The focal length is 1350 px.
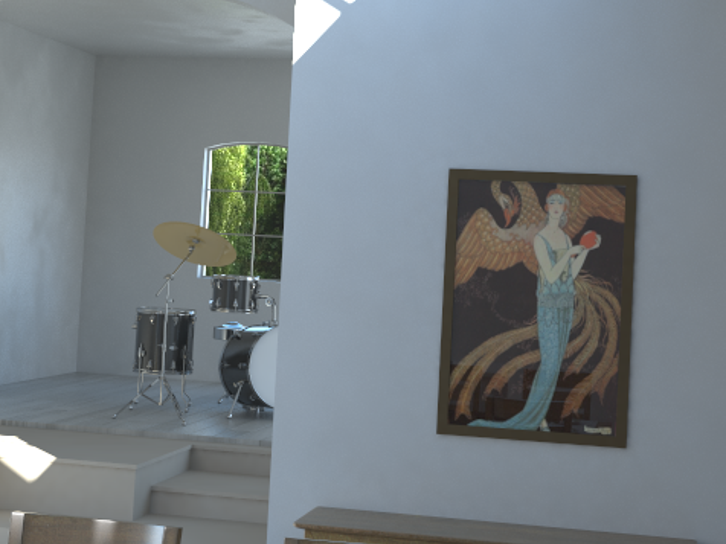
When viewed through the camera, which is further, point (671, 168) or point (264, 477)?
point (264, 477)

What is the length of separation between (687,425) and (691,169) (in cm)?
98

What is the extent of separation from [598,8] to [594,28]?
80 mm

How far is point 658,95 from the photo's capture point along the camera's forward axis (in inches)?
204

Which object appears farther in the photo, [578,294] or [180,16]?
[180,16]

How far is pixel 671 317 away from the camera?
203 inches

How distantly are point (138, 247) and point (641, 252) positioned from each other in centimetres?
795

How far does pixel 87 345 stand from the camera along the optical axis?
1260 cm

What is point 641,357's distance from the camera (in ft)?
17.0

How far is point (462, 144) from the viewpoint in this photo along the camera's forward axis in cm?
534

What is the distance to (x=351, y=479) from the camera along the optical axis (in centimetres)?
545

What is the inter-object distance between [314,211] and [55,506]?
10.7ft

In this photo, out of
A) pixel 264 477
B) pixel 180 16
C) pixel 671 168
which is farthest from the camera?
pixel 180 16

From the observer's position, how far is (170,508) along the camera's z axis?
26.3 feet

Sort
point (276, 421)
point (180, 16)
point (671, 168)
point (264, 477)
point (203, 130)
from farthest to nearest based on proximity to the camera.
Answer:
point (203, 130) → point (180, 16) → point (264, 477) → point (276, 421) → point (671, 168)

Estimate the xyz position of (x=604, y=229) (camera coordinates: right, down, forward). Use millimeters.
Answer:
(937, -166, 5219)

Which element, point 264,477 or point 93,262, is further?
point 93,262

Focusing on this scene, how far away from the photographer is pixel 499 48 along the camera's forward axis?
531 centimetres

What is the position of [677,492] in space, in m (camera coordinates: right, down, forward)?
(1.19, 0.84, 5.17)

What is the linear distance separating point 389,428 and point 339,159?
3.60 ft

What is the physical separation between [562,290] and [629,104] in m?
0.77

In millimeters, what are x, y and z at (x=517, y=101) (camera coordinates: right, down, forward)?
(612, -675, 5297)

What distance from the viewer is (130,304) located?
41.0 ft
